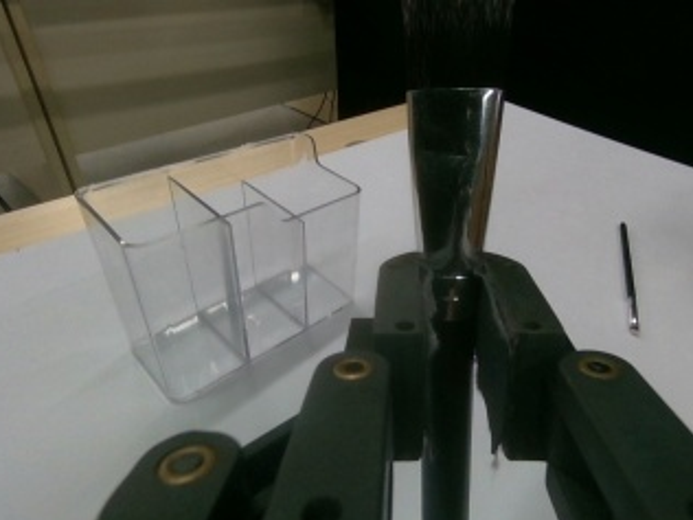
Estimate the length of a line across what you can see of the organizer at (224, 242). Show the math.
Actual size ≈ 11.0 cm
Edge pixels: (204, 158), (273, 345)
Apparent size = √((273 − 204)² + (345 − 158)²) = 199 px
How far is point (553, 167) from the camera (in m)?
0.531
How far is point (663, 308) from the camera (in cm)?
35.0
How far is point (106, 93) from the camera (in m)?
1.310
